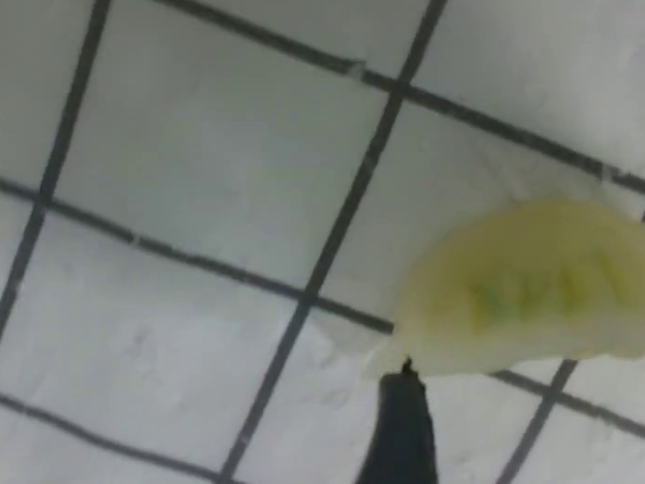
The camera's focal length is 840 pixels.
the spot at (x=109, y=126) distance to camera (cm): 13.7
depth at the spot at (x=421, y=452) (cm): 9.4
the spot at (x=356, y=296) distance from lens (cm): 14.7
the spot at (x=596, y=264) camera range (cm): 14.2
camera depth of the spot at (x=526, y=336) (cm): 14.2
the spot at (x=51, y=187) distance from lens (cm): 14.0
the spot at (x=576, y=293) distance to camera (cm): 14.1
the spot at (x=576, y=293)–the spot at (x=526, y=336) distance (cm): 1.1
